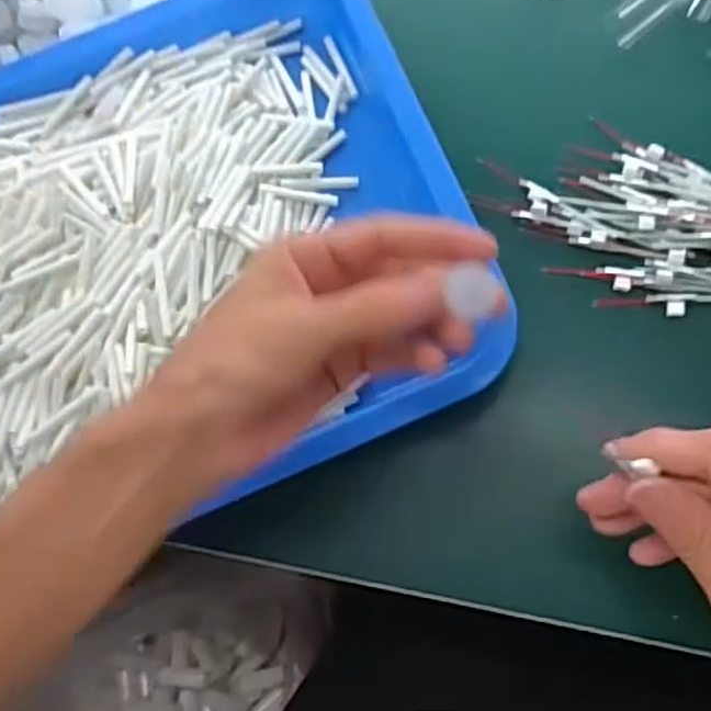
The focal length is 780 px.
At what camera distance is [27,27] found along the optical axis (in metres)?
0.46

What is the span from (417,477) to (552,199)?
0.16 meters

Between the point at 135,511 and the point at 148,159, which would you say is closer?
the point at 135,511

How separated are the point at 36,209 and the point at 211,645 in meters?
0.64

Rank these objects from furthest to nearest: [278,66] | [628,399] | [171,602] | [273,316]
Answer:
1. [171,602]
2. [278,66]
3. [628,399]
4. [273,316]

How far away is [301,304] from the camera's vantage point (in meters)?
0.28

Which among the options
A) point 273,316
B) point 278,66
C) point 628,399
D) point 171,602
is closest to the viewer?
point 273,316

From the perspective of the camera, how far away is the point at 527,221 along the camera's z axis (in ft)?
1.30

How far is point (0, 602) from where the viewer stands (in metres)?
0.31

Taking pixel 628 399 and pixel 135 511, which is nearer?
pixel 135 511

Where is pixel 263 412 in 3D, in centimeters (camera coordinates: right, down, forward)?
(-3.2, 2.1, 29.5)

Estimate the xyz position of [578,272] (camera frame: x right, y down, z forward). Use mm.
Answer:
(115, -42, 387)

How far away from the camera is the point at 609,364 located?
0.39 m

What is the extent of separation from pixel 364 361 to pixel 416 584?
144 millimetres

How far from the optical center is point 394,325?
0.955ft

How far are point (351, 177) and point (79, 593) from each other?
23.8 cm

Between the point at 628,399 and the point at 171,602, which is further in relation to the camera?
the point at 171,602

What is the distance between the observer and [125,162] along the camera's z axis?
0.42 metres

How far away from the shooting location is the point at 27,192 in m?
0.41

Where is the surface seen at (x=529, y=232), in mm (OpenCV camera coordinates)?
(91, -64, 396)

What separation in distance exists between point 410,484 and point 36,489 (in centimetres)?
18.4

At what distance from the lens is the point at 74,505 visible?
0.992 ft

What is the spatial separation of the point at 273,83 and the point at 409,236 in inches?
7.28
